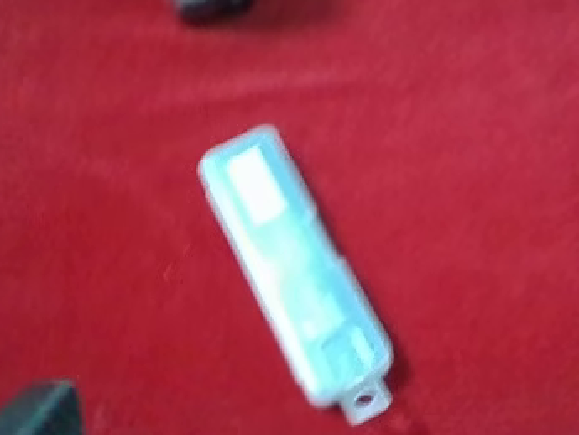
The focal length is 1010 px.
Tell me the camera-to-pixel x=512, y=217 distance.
0.430 m from the camera.

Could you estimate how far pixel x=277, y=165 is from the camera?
Approximately 0.443 m.

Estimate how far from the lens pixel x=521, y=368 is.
Estimated at 0.398 m.

